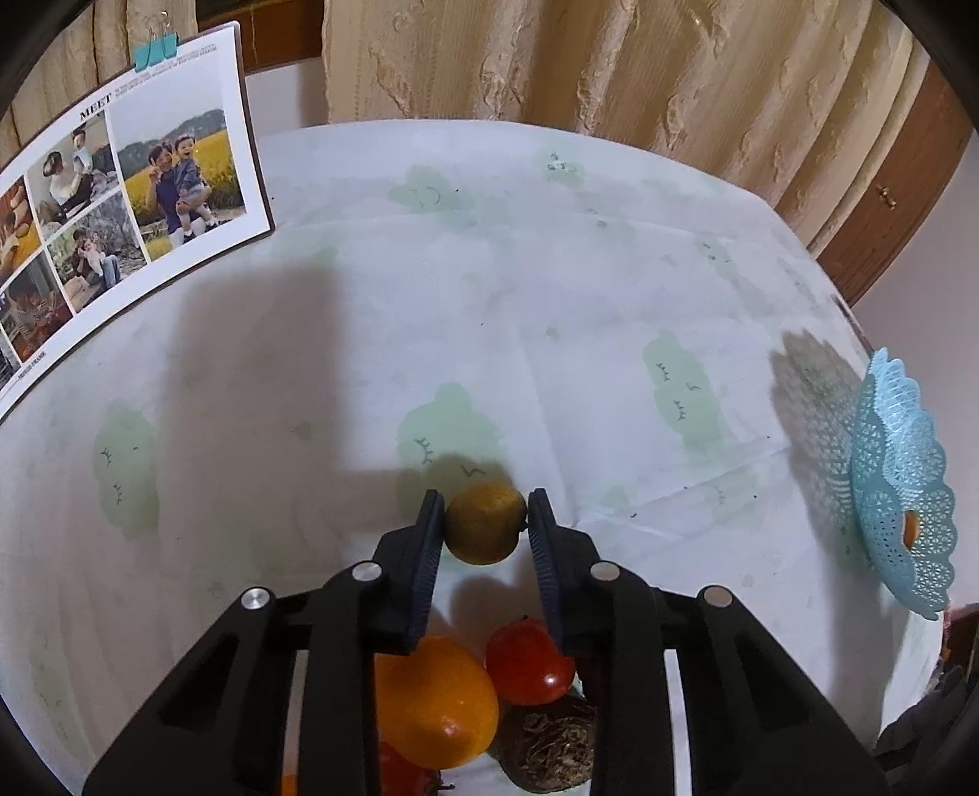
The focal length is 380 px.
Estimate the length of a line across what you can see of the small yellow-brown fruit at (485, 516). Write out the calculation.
True size ≈ 2.7 cm
Opposite edges: (485, 481), (485, 566)
Size in the image = 566 − 481 = 85 px
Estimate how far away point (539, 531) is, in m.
0.096
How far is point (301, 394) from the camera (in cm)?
14.1
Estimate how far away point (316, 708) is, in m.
0.039
